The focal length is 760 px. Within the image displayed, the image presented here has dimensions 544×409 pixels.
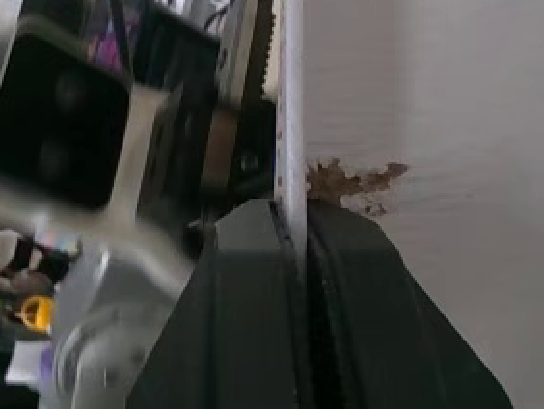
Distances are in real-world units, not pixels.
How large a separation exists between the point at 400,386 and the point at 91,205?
5.67 inches

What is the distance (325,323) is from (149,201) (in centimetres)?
14.1

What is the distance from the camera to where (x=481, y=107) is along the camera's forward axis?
11.9 cm

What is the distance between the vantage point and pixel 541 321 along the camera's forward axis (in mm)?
112

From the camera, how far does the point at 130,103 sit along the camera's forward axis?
204 millimetres

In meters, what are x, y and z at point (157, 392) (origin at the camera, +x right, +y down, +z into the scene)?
(-0.010, 0.016, 0.067)

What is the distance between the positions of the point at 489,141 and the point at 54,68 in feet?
0.368

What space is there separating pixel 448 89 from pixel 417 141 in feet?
0.034

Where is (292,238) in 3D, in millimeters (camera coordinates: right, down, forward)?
(2, 4, 84)

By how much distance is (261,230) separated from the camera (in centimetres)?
8.3

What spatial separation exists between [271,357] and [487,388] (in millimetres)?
19

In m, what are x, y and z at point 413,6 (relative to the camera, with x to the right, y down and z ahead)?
(0.022, -0.031, 0.119)

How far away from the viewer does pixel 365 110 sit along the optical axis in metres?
0.111

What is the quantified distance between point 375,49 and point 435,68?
0.011m

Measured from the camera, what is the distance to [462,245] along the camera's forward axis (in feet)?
0.374

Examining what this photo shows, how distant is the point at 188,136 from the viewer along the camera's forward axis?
216 mm

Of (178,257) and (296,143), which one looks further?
(178,257)

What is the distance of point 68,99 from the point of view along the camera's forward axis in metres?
0.189

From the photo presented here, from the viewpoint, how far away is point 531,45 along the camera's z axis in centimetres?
12.3
